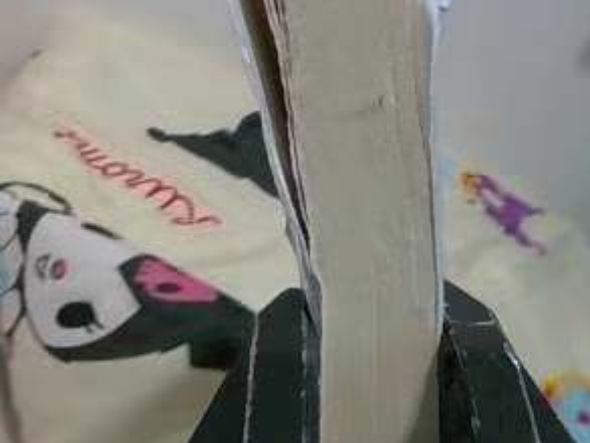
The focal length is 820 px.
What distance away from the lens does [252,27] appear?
0.111m

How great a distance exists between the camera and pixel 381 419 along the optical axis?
8.6 centimetres

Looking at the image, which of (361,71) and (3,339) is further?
(3,339)

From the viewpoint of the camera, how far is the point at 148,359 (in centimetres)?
36.9

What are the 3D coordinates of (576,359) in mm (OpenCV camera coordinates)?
(240, 117, 695)

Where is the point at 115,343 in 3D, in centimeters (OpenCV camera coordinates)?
(-8.2, 5.6, 38.3)

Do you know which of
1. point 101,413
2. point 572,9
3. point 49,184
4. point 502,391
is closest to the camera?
point 502,391

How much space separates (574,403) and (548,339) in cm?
9.1

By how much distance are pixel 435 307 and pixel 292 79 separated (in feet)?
0.112

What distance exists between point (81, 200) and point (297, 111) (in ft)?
1.638

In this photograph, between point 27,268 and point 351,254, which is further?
point 27,268

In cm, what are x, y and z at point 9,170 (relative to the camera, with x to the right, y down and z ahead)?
(-19.8, -3.6, 57.6)

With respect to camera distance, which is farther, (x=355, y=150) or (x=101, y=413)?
(x=101, y=413)

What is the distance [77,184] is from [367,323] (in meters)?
0.530

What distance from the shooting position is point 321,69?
0.338ft

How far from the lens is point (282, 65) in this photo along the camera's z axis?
105 millimetres

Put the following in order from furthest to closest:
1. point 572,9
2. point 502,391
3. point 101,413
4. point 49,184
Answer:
1. point 572,9
2. point 49,184
3. point 101,413
4. point 502,391

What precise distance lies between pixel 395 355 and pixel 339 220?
0.056ft

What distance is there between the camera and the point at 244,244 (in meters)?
0.636

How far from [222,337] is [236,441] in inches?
11.86

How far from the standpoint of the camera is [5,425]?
0.441 m

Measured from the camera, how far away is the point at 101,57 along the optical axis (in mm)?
812

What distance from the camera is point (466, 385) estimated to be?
0.082 meters
